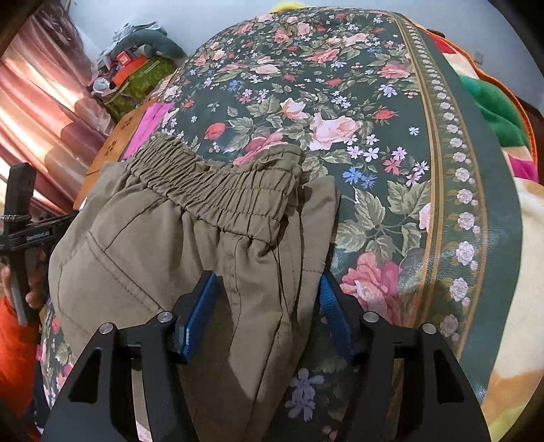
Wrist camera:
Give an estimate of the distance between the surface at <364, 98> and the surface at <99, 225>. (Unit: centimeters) About 29.0 centimetres, straight-line.
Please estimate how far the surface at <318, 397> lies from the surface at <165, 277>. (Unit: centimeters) About 10.9 centimetres.
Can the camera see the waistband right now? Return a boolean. true
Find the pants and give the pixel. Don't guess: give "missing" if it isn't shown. <153, 245>
